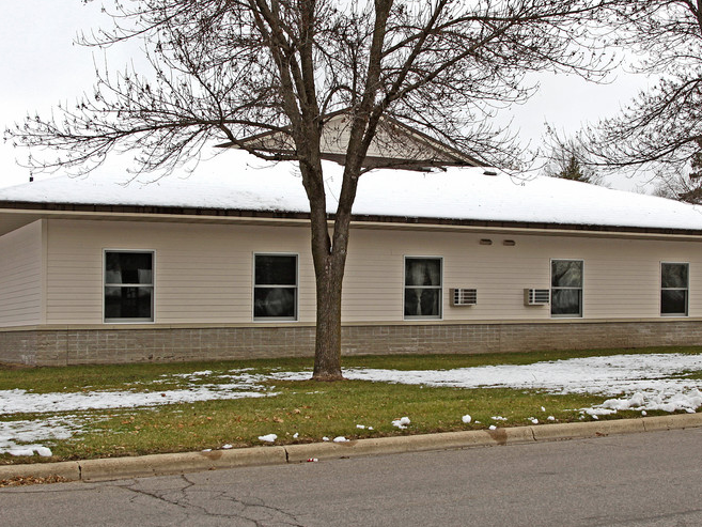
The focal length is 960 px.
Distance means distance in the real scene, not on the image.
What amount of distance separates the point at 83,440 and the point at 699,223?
22.2 metres

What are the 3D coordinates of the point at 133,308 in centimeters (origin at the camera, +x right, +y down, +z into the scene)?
(-487, 100, 2136)

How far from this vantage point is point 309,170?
16477 mm

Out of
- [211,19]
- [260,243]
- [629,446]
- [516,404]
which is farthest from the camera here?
[260,243]

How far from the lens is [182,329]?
71.1ft

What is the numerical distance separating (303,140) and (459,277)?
33.4 feet

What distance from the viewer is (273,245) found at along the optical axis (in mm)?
22716

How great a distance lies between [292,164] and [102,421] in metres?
17.8

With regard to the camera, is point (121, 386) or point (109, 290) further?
point (109, 290)

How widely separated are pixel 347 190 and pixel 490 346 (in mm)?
9913

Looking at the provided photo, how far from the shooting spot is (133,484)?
27.6 ft

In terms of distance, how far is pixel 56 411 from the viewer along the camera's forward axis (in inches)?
490

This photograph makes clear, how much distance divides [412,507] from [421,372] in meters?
11.5

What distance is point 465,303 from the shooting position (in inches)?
969

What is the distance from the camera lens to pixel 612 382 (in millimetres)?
16392

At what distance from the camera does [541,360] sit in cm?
2191

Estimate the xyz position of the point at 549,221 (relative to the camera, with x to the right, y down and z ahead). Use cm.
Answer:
(509, -107, 2473)

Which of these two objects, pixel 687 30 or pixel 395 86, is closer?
pixel 395 86

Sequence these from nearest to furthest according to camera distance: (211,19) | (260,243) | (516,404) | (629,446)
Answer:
(629,446)
(516,404)
(211,19)
(260,243)

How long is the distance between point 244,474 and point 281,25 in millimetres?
8556

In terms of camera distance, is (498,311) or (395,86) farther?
(498,311)

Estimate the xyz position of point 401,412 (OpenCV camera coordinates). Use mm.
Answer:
(620, 1838, 11902)

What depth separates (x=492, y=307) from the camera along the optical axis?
25.2m
